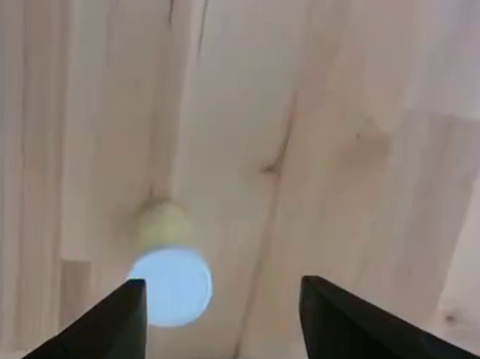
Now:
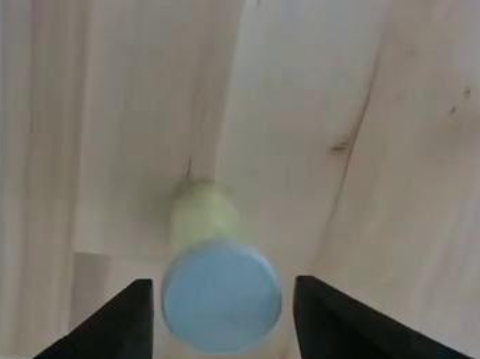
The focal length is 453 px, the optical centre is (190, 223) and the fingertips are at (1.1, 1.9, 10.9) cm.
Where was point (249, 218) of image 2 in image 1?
[202, 228]
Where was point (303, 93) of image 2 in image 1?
[237, 128]
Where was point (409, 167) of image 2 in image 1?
[328, 181]
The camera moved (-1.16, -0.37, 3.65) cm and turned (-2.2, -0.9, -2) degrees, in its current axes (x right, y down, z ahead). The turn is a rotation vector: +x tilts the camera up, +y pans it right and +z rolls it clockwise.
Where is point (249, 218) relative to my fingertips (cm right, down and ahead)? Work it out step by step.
Same point in image 1: (202, 228)
Lens distortion: small
Corrected for the turn = (202, 228) rotated by (2.2, 0.9, 2) degrees = (209, 211)
Shift in x = 209 - 249 = -40 px
Pixels from centre = 209 - 190 = 19 px
Depth = (focal length × move right - pixels from centre × move ahead) / shift = (453 × (-1.16) - 19 × 3.65) / (-40) = (-525.48 - 69.35) / (-40) = -594.83 / (-40) = 14.9 cm
Right of the camera = (x - centre x) × depth / focal length = (249 - 190) × 14.9 / 453 = 1.9 cm
Down from the camera = (y - centre y) × depth / focal length = (218 - 223) × 14.9 / 453 = -0.2 cm
Offset = (right, down, depth) - fingertips = (1.9, -0.2, 14.9) - (1.1, 1.9, 10.9) = (0.8, -2.1, 4.0) cm
Would closing now pinch that exact spot? no
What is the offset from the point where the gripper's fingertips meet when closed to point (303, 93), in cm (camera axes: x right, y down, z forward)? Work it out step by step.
Same point in image 1: (237, 128)
Lens distortion: small
Corrected for the turn = (237, 128) rotated by (2.2, 0.9, 2) degrees = (248, 111)
Shift in x = 248 - 303 = -55 px
Pixels from centre = 248 - 190 = 58 px
Depth = (focal length × move right - pixels from centre × move ahead) / shift = (453 × (-1.16) - 58 × 3.65) / (-55) = (-525.48 - 211.7) / (-55) = -737.18 / (-55) = 13.4 cm
Right of the camera = (x - centre x) × depth / focal length = (303 - 190) × 13.4 / 453 = 3.3 cm
Down from the camera = (y - centre y) × depth / focal length = (93 - 223) × 13.4 / 453 = -3.8 cm
Offset = (right, down, depth) - fingertips = (3.3, -3.8, 13.4) - (1.1, 1.9, 10.9) = (2.2, -5.7, 2.5) cm
Would closing now pinch that exact spot? no
